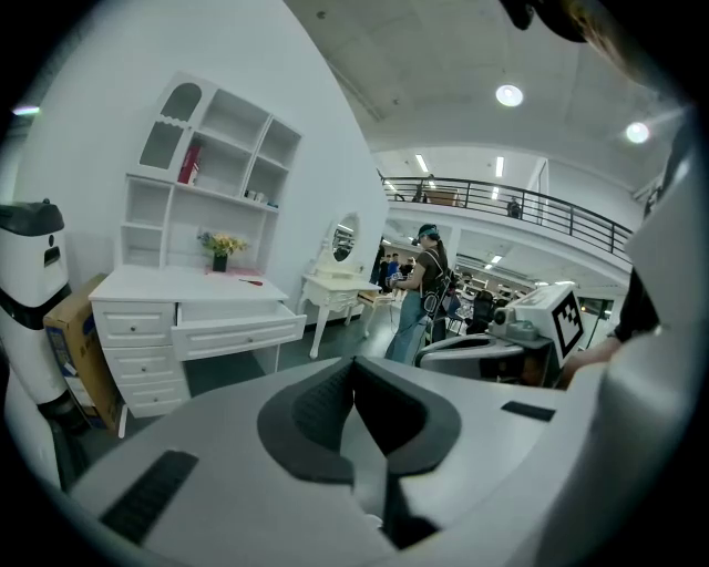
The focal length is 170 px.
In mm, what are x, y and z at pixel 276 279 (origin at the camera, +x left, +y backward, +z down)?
(740, -1541, 5)

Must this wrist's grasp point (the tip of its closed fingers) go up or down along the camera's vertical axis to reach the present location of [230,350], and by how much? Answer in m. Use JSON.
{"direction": "down", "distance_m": 0.242}

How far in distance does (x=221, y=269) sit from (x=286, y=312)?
1.945 feet

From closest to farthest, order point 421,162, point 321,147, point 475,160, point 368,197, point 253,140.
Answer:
point 253,140, point 321,147, point 368,197, point 475,160, point 421,162

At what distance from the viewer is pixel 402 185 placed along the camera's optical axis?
15.176 ft

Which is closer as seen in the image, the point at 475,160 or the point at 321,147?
the point at 321,147

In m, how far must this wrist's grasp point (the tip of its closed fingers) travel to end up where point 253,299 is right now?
0.885

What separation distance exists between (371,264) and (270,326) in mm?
2256

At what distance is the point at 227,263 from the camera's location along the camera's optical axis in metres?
1.145

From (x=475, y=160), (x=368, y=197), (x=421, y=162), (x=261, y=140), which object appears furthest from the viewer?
(x=421, y=162)

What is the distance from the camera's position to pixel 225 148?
30.01 inches

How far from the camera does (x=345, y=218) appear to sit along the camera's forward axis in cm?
195.2

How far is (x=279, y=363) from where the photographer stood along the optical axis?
53.38 inches

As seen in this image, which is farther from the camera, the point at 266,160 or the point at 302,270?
the point at 302,270

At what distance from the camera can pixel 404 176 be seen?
15.698 ft

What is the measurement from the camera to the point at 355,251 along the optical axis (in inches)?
90.65

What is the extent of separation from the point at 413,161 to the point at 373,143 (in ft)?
4.384

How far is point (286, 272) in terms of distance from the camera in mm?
1611

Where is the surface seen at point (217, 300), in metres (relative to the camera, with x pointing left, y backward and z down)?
(0.643, -0.668, 0.103)

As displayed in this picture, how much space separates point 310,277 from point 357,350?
1.100 metres

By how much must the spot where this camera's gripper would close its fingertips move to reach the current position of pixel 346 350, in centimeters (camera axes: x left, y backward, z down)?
(8.6, -185.0, 82.9)

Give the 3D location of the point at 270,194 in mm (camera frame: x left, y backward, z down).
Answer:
(668, -1204, -696)

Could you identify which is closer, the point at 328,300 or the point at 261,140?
the point at 261,140

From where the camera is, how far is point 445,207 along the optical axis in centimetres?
381.0

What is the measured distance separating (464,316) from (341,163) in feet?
12.204

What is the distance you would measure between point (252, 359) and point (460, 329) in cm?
402.2

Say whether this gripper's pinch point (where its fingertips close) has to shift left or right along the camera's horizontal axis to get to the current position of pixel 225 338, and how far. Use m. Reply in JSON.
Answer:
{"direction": "left", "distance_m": 0.509}
